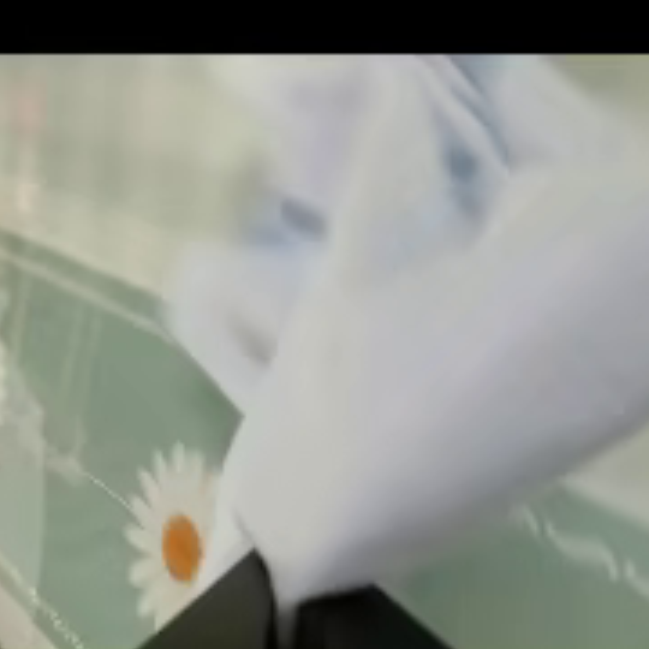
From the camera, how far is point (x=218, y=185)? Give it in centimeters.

About 47 cm from the camera.

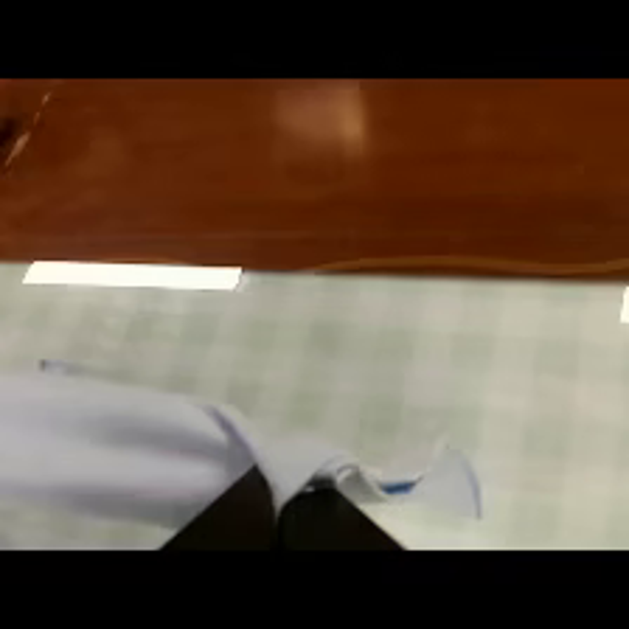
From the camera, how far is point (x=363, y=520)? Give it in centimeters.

About 15 cm from the camera.

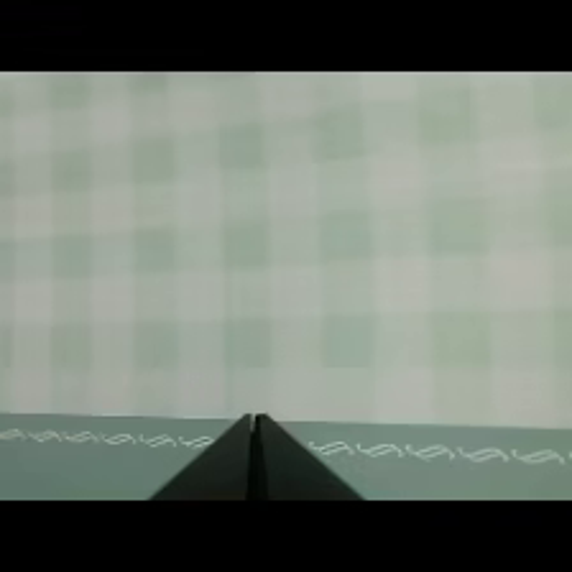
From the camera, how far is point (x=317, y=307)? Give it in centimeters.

About 45 cm from the camera.

